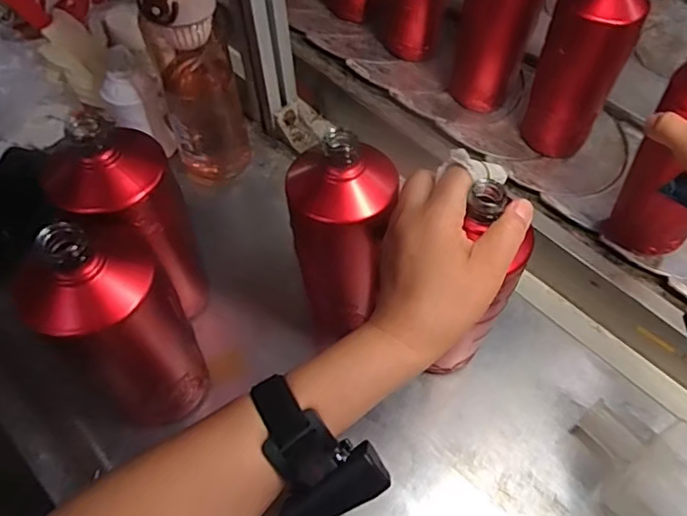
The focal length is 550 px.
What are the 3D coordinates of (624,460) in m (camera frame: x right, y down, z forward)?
(0.230, 0.166, 0.428)

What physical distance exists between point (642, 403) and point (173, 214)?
0.444m

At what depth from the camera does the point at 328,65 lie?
2.304 feet

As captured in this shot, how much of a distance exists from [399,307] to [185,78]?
14.42 inches

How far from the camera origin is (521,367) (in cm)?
50.7

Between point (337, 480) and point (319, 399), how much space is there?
0.192 ft

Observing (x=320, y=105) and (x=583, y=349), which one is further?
(x=320, y=105)

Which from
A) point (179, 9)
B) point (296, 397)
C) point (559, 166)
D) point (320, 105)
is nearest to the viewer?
point (296, 397)

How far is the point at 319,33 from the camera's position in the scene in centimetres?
75.4

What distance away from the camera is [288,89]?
2.096ft

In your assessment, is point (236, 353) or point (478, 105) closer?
point (236, 353)

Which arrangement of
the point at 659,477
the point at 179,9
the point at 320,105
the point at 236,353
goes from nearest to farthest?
the point at 659,477
the point at 179,9
the point at 236,353
the point at 320,105

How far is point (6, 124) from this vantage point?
66.2cm

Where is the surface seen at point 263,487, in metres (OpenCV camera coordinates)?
(-0.044, 0.130, 0.313)

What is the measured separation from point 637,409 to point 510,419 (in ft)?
0.395

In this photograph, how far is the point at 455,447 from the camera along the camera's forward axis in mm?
465

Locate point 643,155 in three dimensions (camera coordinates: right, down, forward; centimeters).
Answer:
(27.2, -9.3, 47.4)

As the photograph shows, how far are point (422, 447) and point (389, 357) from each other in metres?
0.178

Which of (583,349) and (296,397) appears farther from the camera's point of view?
(583,349)

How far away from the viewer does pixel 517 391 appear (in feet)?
1.624

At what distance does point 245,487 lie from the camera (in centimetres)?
30.8

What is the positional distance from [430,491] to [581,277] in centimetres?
26.7

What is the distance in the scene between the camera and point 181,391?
0.441 meters
